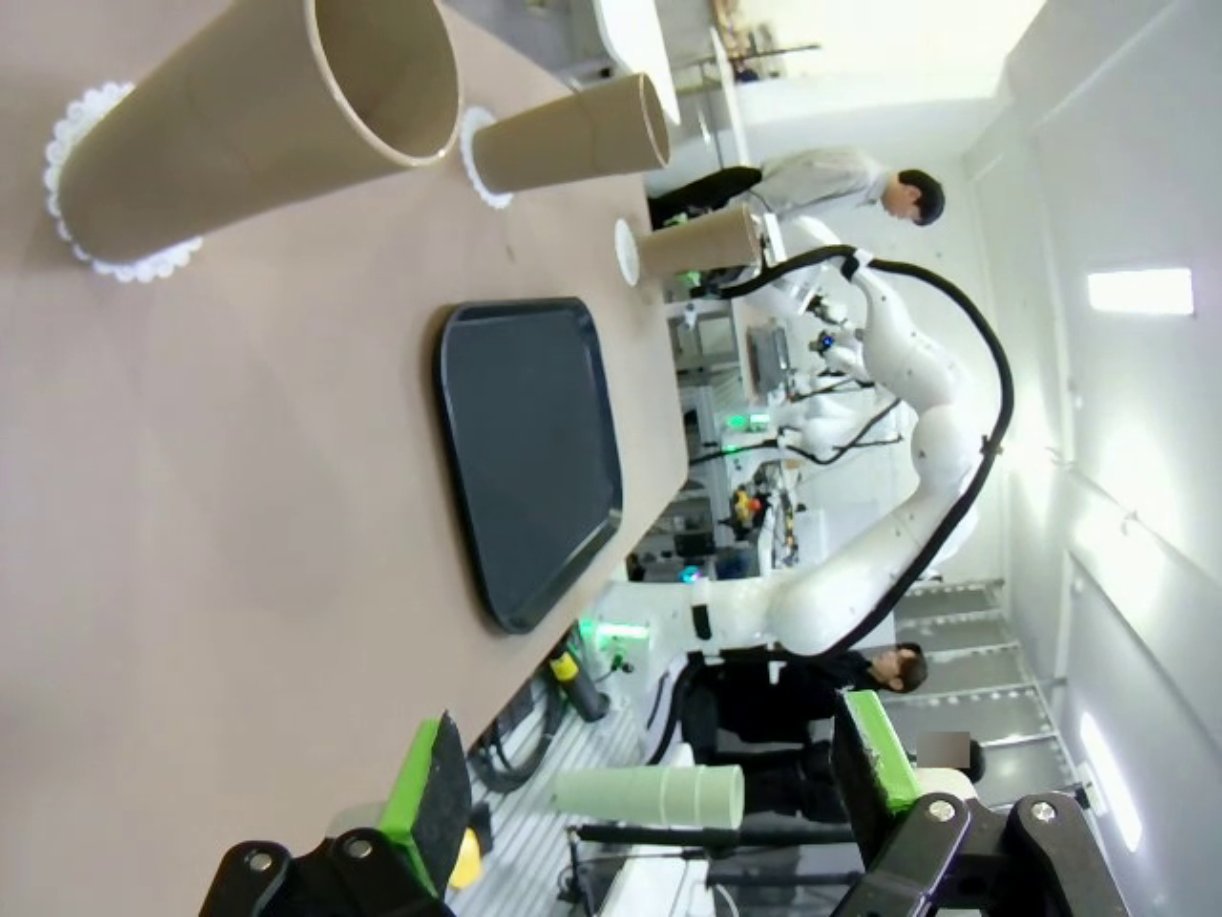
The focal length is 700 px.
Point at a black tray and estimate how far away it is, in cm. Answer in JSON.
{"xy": [527, 428], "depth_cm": 61.3}
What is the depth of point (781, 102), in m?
3.567
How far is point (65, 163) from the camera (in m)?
0.204
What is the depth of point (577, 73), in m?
1.351
